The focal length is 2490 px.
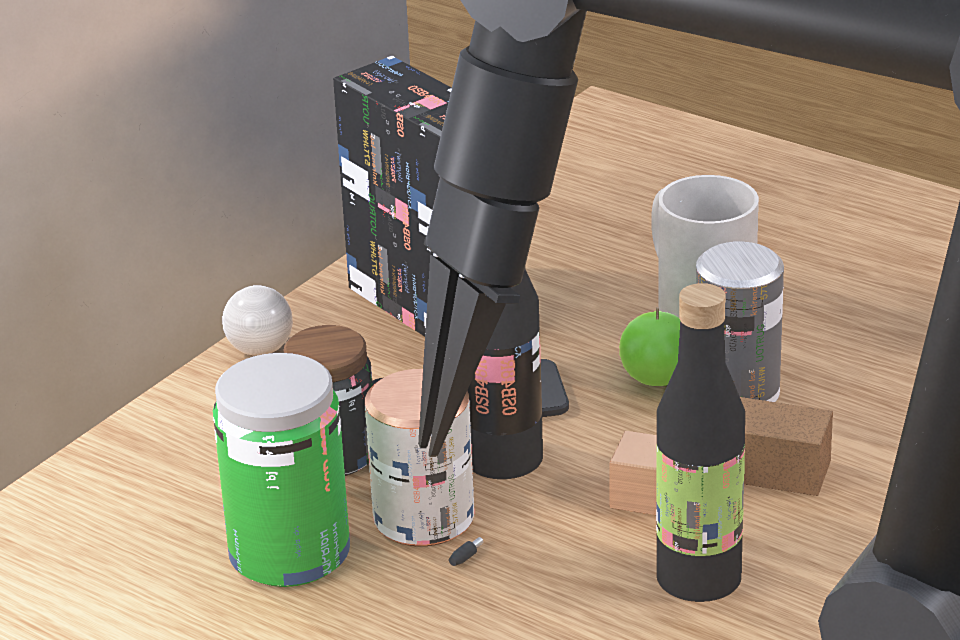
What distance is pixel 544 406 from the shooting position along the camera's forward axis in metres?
1.930

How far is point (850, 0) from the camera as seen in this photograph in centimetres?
125.4

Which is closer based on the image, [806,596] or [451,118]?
[451,118]

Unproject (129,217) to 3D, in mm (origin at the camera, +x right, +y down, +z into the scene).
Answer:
(-319, -93, 2270)

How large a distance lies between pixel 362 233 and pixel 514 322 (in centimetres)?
29.9

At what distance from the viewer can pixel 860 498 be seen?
1827 millimetres

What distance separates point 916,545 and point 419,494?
503mm

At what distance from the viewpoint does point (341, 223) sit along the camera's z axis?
2.548m

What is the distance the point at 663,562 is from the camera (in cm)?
173.1

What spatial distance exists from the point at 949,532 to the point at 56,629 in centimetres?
68.1

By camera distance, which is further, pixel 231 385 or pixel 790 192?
pixel 790 192

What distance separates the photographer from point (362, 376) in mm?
1839

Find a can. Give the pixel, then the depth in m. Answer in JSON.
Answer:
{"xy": [749, 313], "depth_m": 1.871}

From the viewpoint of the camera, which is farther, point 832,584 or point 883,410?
point 883,410

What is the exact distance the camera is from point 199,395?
197.6 cm

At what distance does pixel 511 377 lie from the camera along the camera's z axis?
5.961 feet

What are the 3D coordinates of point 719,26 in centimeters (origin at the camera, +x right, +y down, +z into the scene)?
(12.8, -15.7, 133.1)

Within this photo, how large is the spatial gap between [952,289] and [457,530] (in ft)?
2.010
